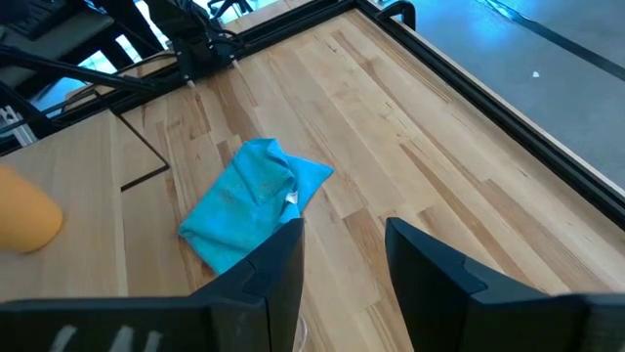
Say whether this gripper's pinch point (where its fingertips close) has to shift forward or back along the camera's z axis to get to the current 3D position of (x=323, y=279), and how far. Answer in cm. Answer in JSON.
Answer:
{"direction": "forward", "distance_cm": 29.6}

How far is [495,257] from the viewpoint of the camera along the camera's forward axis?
1.243 ft

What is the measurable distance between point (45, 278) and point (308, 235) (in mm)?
288

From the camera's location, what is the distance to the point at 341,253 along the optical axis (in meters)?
0.42

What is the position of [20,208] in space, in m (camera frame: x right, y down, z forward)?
(-0.289, 0.029, 0.305)

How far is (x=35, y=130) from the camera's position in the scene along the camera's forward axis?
62.4 centimetres

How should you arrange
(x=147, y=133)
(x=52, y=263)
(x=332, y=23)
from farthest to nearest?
(x=332, y=23) → (x=147, y=133) → (x=52, y=263)

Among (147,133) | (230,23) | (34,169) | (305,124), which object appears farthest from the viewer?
(230,23)

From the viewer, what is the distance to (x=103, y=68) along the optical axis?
900 mm

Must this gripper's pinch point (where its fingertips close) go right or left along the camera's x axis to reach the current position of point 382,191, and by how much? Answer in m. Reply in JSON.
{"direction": "right", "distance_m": 0.082}

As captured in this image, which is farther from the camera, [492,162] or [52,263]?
[492,162]

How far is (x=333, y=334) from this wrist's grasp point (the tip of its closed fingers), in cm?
30.4

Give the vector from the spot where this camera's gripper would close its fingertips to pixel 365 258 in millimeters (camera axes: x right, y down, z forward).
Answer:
(51, 85, 300)

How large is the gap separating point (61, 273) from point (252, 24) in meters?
0.67

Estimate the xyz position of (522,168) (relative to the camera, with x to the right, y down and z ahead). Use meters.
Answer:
(0.282, -0.013, 0.435)

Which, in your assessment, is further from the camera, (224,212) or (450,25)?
(450,25)

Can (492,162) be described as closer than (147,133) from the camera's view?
Yes

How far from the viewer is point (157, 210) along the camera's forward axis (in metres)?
0.52

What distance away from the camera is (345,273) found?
1.325ft

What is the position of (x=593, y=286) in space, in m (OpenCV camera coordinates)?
(0.299, 0.117, 0.343)

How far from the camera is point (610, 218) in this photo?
14.87 inches

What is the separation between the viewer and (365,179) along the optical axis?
1.560 ft

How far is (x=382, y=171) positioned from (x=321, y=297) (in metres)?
0.20

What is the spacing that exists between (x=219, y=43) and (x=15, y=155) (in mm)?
413

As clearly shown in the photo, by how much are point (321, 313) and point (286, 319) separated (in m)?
0.33

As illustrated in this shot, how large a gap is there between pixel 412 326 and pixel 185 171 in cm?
54.2

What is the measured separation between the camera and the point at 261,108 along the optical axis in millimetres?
612
